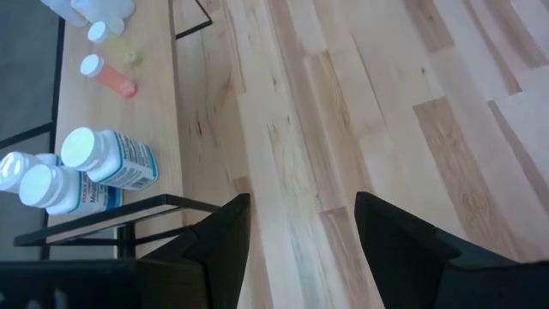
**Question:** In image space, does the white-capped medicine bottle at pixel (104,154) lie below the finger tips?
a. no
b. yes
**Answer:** a

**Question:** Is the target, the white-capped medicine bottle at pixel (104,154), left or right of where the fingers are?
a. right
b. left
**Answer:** b

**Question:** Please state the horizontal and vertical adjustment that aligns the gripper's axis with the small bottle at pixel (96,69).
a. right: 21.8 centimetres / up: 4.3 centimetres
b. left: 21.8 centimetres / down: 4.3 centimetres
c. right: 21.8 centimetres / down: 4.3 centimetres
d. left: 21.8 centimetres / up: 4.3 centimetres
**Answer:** d

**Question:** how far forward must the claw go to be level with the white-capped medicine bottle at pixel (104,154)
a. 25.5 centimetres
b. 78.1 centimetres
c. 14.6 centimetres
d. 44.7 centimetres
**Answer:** c

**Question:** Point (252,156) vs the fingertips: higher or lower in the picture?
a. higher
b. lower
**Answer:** a

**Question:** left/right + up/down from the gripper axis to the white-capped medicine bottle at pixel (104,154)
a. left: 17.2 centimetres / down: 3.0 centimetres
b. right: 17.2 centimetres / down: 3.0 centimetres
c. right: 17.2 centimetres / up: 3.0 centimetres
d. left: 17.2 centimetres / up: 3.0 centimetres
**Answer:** a

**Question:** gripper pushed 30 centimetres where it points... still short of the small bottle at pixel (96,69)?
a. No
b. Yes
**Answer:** a

